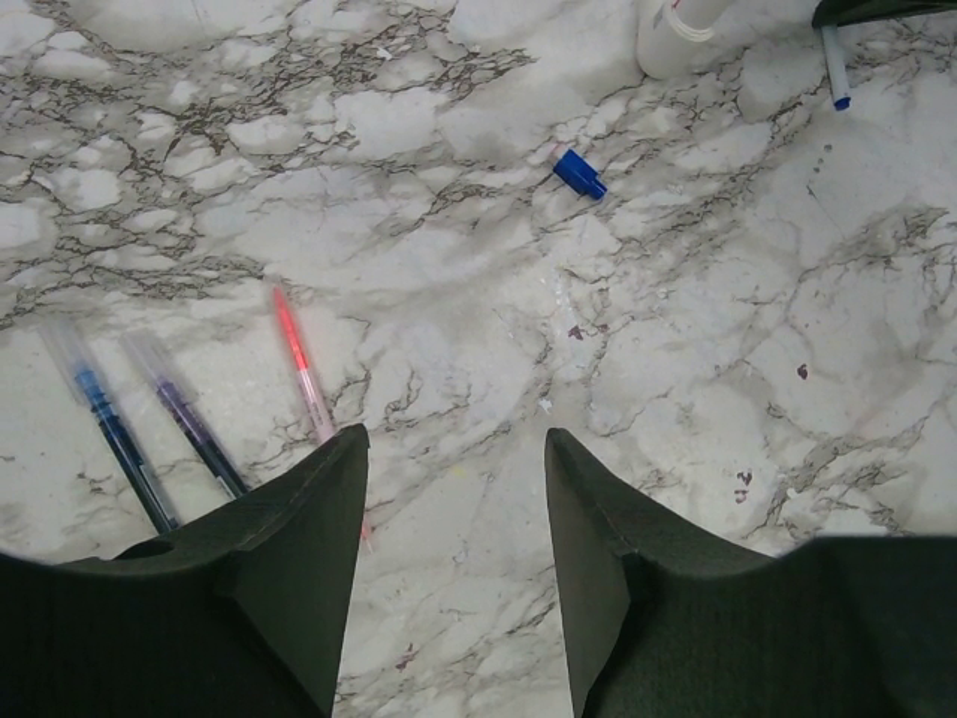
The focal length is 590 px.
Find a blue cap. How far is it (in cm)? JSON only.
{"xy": [582, 175], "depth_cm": 34.3}
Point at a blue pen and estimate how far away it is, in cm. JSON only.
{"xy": [112, 427], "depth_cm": 28.2}
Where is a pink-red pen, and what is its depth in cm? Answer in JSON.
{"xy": [296, 358], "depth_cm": 30.5}
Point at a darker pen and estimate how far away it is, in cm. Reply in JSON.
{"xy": [187, 427], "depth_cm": 28.8}
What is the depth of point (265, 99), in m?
0.322
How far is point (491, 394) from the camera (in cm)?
32.8
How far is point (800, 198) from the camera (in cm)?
38.4
